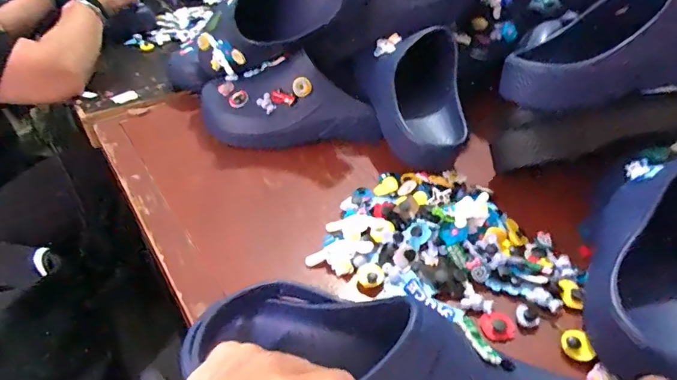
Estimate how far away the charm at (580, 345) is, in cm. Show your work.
Edges: (561, 348), (593, 348)
Real size ≈ 2.4 cm
Size in the image = 593 − 561 = 32 px
Focal length ≈ 440 px
Depth = focal length × real size / size in the image = 440 × 2.4 / 32 = 33.0 cm
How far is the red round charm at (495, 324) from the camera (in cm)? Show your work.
Edges: (479, 326), (516, 326)
Real size ≈ 3.0 cm
Size in the image = 516 − 479 = 37 px
Depth = focal length × real size / size in the image = 440 × 3.0 / 37 = 35.7 cm
